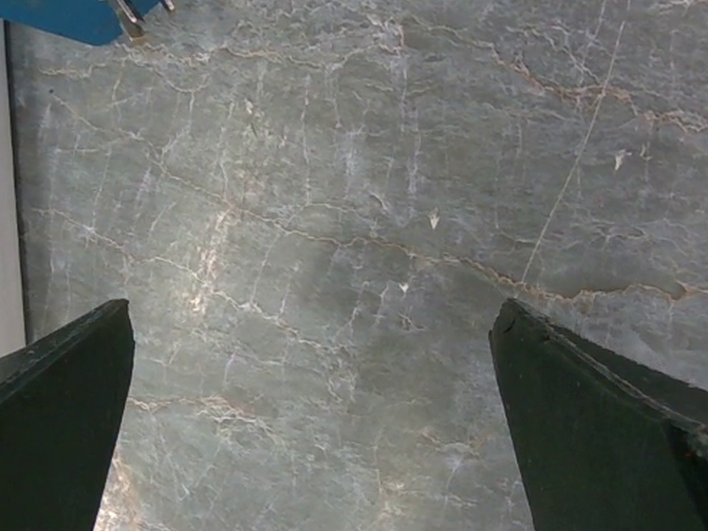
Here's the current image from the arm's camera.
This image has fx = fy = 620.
i need the depth for the spot at <372, 151>
Answer: 8.0 in
i need the depth for the spot at <183, 9>
Answer: 8.2 in
i need the depth for the spot at <460, 454>
Answer: 8.3 in
i need the depth for the spot at <244, 396>
Answer: 8.9 in
i need the depth for the spot at <488, 391>
Answer: 8.1 in
i need the depth for the spot at <134, 279>
Answer: 8.9 in
